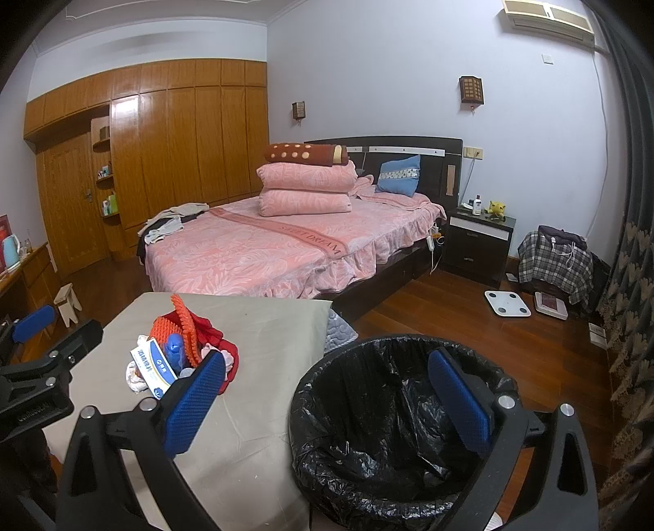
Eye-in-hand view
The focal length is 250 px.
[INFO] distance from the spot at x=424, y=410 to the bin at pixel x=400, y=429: 5.8 centimetres
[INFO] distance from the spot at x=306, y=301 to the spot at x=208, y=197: 313.7 centimetres
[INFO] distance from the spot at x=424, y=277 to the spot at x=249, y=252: 124.5 centimetres
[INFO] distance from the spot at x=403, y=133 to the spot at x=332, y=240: 158.6 centimetres
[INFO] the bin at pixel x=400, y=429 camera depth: 37.4 centimetres
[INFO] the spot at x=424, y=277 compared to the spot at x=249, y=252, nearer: The spot at x=249, y=252
